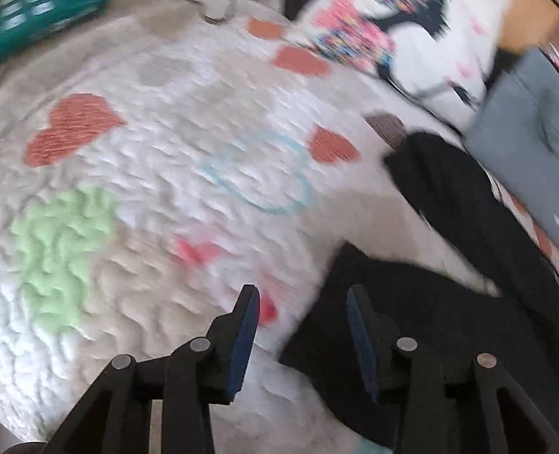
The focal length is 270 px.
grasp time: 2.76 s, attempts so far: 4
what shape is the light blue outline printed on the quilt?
roughly a heart
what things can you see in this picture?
there's a patterned quilted bedspread, some crumpled dark cloth, a patterned fabric item near the top, a bit of something teal in the corner and the dark gripper fingers.
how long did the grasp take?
the grasp took 2.76 s.
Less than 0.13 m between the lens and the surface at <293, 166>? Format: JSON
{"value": false}
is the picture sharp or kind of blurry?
it's a bit soft and blurry overall, especially in the fine details.
